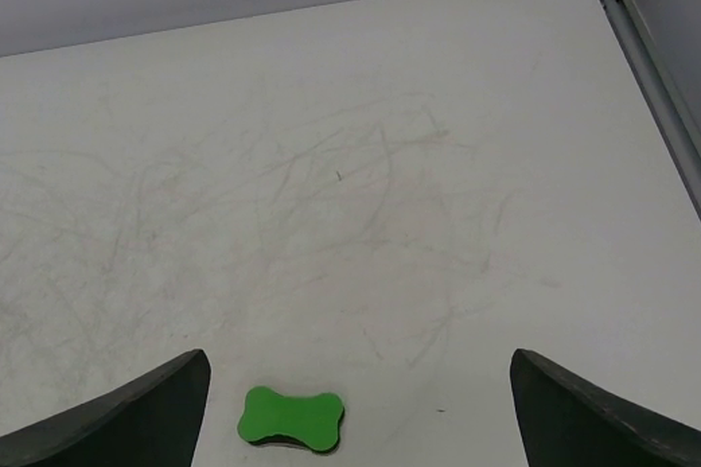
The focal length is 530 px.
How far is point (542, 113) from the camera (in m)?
0.48
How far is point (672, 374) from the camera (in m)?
0.35
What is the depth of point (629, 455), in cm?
8.7
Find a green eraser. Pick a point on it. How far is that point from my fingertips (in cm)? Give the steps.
Where the fingertips would meet: pixel (366, 363), depth ≈ 14.9 cm
Green eraser: pixel (292, 419), depth ≈ 36.4 cm
Forward = object depth - fingertip depth = 36.4 - 14.9 = 21.5 cm
Right of the fingertips ≈ -5.2 cm
Down from the fingertips ≈ 6.3 cm
Distance = √(forward² + right² + down²) = √(21.5² + (-5.2)² + 6.3²) = 23.0 cm
